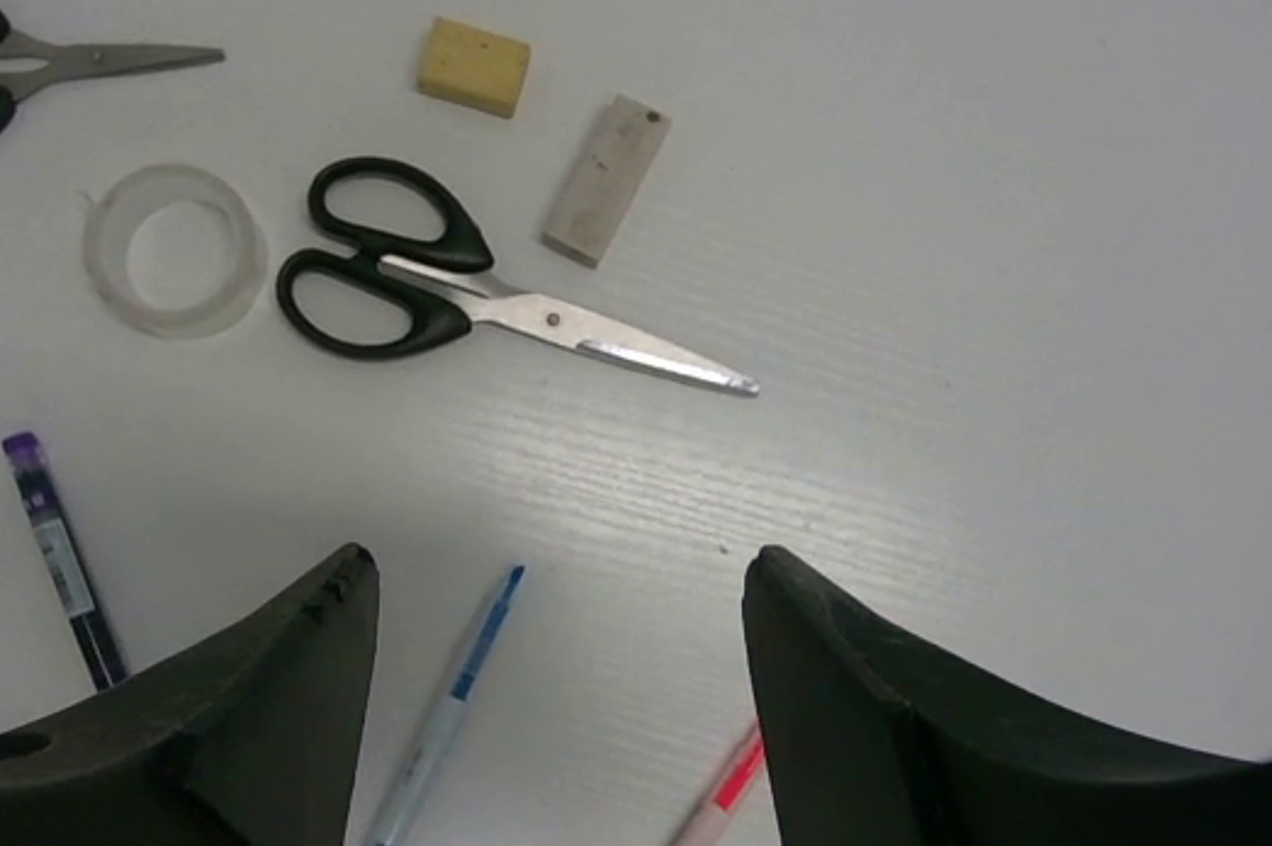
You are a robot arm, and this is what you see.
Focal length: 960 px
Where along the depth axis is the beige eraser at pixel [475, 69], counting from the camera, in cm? around 30.5 centimetres
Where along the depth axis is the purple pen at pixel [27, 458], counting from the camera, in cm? around 28.6 centimetres
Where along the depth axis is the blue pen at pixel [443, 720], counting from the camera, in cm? around 29.4 centimetres
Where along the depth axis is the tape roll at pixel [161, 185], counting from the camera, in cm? around 29.0 centimetres
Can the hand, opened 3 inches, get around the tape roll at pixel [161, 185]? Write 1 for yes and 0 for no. 1
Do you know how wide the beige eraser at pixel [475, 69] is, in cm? around 3.2 centimetres
